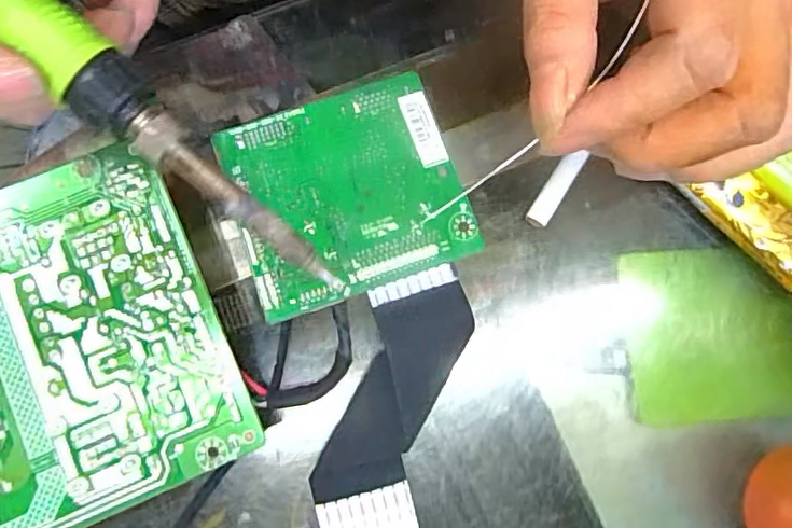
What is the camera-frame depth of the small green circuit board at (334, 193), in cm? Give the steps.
Edge pixels: (244, 243), (456, 169)
True size across the view ≈ 7.9 cm
Apparent size = √((456 − 244)² + (243 − 169)²) = 225 px
Focal length ≈ 640 px
Distance from the camera = focal length × true size / apparent size = 640 × 7.9 / 225 = 22.5 cm
